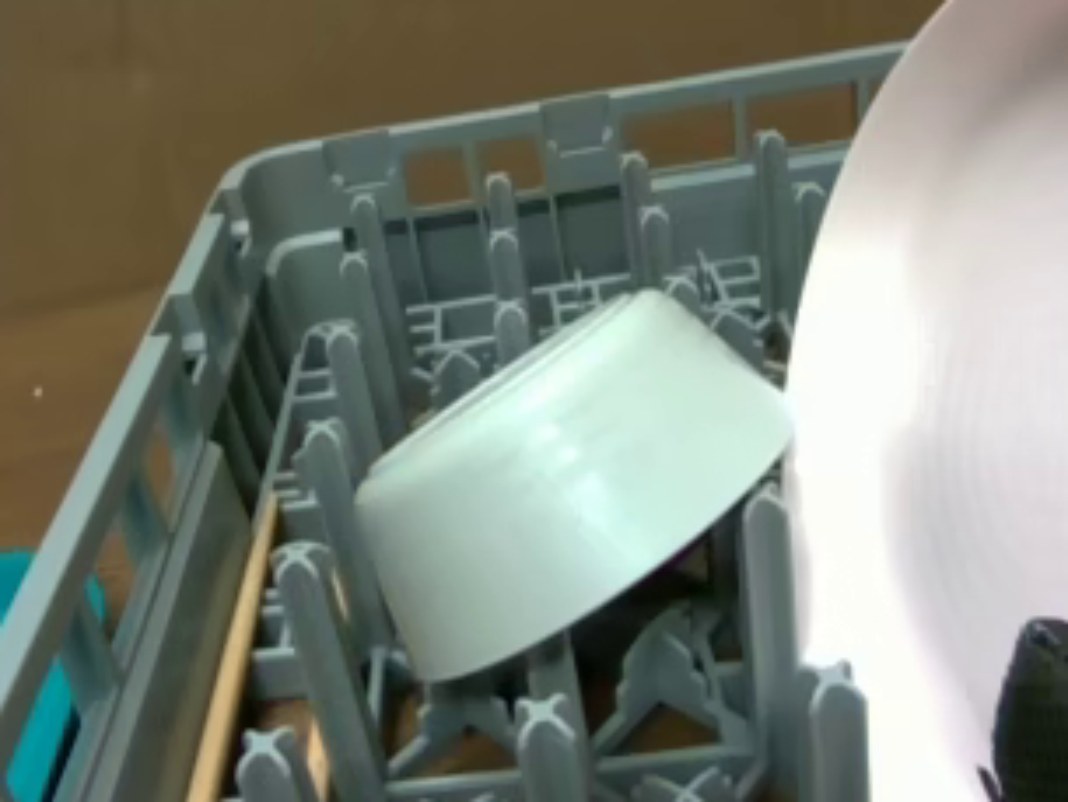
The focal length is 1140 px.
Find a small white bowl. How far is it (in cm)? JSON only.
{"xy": [558, 481], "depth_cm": 23.8}
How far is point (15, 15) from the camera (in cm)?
57.1
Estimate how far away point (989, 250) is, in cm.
25.4
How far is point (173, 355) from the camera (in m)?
0.352
